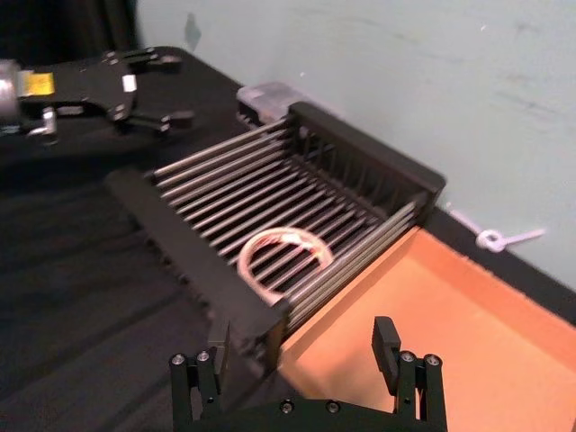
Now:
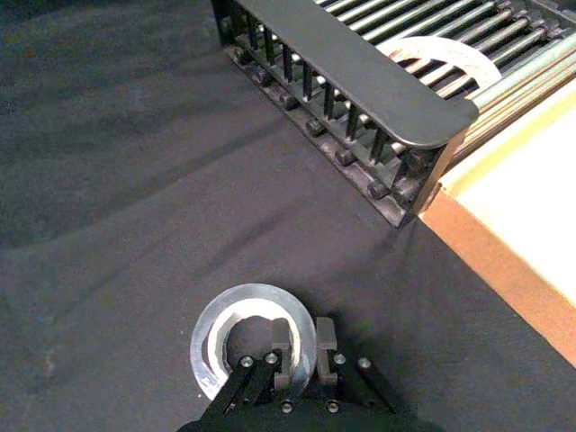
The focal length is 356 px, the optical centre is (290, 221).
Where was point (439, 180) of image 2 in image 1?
[280, 347]
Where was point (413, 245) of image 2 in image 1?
[273, 389]
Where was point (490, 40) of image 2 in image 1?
[330, 226]
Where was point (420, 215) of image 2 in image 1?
[278, 368]
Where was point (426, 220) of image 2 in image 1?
[282, 372]
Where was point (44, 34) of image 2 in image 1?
out of view
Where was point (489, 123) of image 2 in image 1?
[313, 302]
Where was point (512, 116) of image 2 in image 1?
[330, 293]
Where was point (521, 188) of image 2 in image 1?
[348, 337]
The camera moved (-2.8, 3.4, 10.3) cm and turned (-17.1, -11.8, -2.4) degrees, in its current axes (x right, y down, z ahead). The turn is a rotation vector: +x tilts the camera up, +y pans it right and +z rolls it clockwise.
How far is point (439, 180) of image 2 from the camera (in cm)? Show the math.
Match in image 1: (280, 347)
Lens distortion: small
Without the rotation = (280, 347) rotated by (17.1, 11.8, 2.4) degrees = (350, 237)
Disparity in x = 350 − 439 = -89 px
Pixels from centre = 350 − 290 = 60 px
Depth = (focal length × move right − pixels from centre × move ahead) / disparity = (356 × (-2.8) − 60 × 10.3) / (-89) = (-996.8 − 618) / (-89) = -1614.8 / (-89) = 18.1 cm
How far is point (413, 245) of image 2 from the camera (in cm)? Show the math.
Match in image 1: (273, 389)
Lens distortion: small
Without the rotation = (273, 389) rotated by (17.1, 11.8, 2.4) degrees = (341, 273)
Disparity in x = 341 − 413 = -72 px
Pixels from centre = 341 − 290 = 51 px
Depth = (focal length × move right − pixels from centre × move ahead) / disparity = (356 × (-2.8) − 51 × 10.3) / (-72) = (-996.8 − 525.3) / (-72) = -1522.1 / (-72) = 21.1 cm
